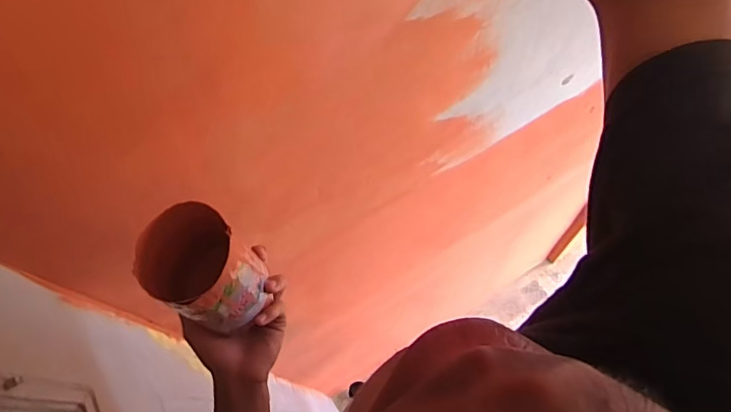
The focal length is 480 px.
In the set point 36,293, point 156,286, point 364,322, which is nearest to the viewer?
point 156,286

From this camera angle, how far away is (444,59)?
0.646 m

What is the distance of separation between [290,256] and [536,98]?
0.518 metres

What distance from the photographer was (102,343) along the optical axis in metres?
0.607

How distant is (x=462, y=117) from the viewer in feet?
2.592

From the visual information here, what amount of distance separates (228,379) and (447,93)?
0.483 metres

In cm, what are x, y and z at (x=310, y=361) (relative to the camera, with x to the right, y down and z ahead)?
(-19.6, 55.4, 172.2)

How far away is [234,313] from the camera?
17.20 inches

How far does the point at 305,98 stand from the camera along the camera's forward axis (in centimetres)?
54.6

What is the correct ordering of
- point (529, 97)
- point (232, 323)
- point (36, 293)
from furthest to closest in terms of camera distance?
point (529, 97) → point (36, 293) → point (232, 323)

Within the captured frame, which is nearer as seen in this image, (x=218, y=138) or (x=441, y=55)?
(x=218, y=138)

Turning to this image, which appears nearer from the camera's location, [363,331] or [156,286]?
[156,286]

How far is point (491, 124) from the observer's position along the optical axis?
853 mm

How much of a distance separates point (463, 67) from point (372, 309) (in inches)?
42.42

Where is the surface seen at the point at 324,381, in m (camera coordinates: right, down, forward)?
(-0.150, 0.637, 1.751)

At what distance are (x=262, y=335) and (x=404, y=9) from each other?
380 millimetres

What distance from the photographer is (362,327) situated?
1660 millimetres

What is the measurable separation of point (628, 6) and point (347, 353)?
5.236ft

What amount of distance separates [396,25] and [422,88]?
0.135 metres

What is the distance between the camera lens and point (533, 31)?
0.679 meters

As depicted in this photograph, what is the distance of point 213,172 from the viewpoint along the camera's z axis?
1.809 feet

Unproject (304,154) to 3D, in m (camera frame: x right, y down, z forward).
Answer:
(-0.079, -0.066, 0.622)

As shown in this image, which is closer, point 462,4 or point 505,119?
point 462,4
